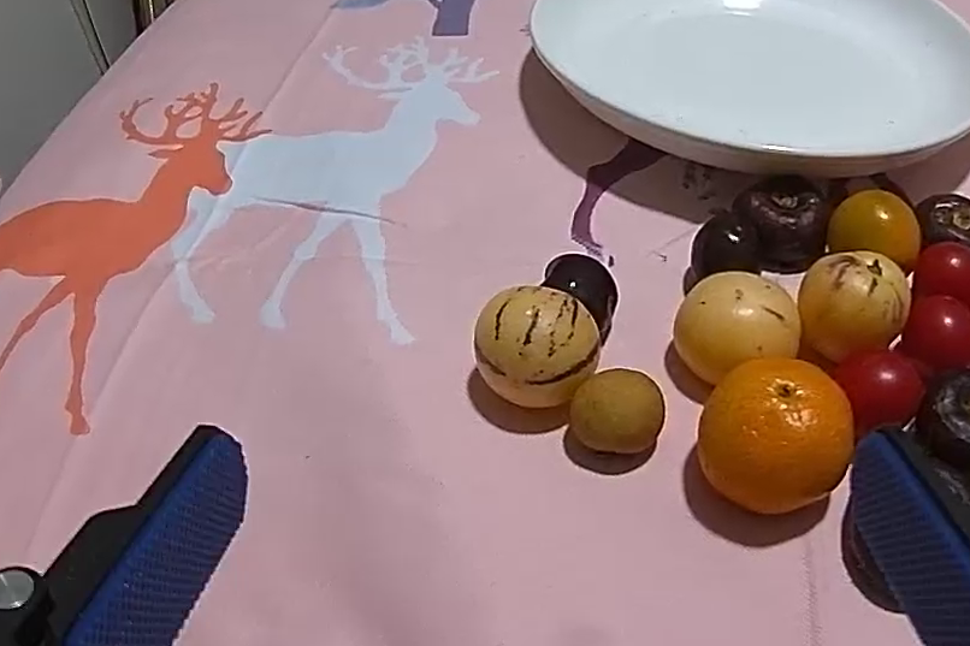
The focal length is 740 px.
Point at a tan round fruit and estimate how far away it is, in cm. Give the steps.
Location: (734, 318)
Edges: (674, 343), (795, 300)
Size in the image = √((795 - 674)² + (343 - 300)²) = 128 px
Physical size ≈ 4.3 cm
Depth = focal length × physical size / size in the image = 740 × 4.3 / 128 = 24.9 cm
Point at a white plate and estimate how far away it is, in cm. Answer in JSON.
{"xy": [761, 57], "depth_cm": 40.7}
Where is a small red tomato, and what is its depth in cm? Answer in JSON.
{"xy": [941, 335], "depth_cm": 22.8}
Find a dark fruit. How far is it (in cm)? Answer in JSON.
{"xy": [787, 209], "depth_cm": 28.9}
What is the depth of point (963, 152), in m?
0.342
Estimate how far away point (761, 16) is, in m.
0.446
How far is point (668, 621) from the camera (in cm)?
18.4
